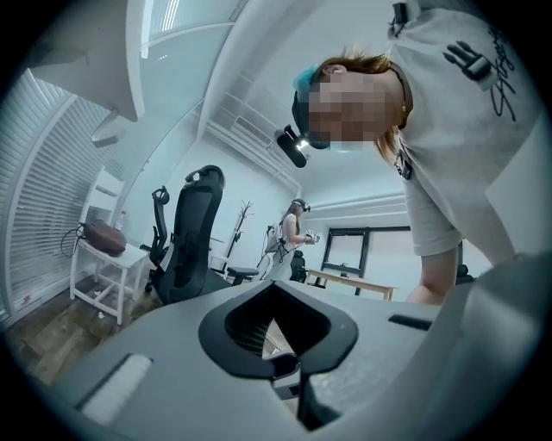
Depth reading at pixel (167, 127)? 1.02 metres.
camera to pixel (331, 205) distance pls Its depth is about 2.45 metres.
Work out how far pixel (389, 177) is from the camera's viewpoint. Approximately 1.97 metres.
Pixel (235, 220) nearer to the lens than pixel (175, 123)? True or false? False
Estimate, in the real 3D scene, the distance from pixel (389, 177) to pixel (337, 237). Best guess: 1.70 metres.
Give me the range from the camera to pixel (256, 222). It's about 3.13 metres away.
